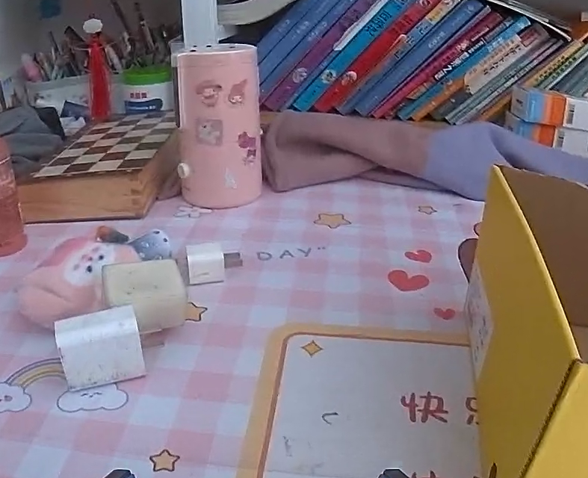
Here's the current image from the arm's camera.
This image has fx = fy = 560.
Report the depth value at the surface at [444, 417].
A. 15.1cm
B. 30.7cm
B

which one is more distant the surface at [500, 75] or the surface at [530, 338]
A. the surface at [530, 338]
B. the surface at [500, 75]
B

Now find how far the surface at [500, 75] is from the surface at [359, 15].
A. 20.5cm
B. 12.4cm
A

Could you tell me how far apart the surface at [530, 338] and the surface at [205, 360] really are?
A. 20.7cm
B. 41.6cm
A

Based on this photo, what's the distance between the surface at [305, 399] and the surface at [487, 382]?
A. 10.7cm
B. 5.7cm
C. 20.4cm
A

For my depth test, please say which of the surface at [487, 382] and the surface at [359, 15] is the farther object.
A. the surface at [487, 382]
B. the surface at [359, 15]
B

